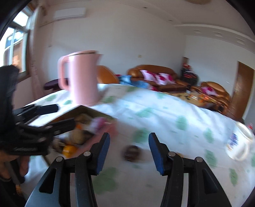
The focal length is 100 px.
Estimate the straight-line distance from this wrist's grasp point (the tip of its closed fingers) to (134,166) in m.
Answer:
0.09

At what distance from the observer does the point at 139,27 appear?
2.18 m

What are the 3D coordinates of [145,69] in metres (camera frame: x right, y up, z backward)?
(0.494, 1.176, -2.634)

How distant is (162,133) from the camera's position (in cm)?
27.2

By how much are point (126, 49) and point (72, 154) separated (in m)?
2.84

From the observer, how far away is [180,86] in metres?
2.65

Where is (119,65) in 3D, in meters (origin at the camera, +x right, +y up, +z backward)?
(-0.254, 1.235, -2.494)

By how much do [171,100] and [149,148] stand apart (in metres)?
0.23

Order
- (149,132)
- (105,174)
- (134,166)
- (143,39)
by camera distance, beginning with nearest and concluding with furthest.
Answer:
(105,174)
(134,166)
(149,132)
(143,39)

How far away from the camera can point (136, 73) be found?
2.45 metres

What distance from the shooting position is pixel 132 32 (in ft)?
7.18

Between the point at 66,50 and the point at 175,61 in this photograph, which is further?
the point at 175,61

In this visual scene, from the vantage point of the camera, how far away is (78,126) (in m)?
0.23

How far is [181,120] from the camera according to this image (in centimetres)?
32.2

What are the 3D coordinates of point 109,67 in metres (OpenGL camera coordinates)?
(-0.502, 1.134, -2.392)

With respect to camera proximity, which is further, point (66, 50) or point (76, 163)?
point (66, 50)

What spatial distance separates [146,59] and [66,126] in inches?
126.61

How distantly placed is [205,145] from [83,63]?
1.643ft

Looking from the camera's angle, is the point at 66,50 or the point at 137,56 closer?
the point at 66,50

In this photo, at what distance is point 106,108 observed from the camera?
37.8 centimetres

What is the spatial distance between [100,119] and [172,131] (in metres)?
0.21

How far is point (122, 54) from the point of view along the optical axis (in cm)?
238.9

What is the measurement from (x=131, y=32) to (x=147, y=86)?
193.7 cm

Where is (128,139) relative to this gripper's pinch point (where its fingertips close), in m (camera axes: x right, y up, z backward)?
(-0.002, -0.041, -0.116)

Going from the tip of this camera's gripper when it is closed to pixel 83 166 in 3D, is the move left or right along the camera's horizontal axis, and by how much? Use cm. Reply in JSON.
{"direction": "left", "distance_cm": 3.5}

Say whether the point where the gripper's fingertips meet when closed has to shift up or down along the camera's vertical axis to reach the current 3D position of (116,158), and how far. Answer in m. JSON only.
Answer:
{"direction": "down", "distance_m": 0.069}

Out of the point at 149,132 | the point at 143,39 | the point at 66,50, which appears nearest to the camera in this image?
the point at 149,132
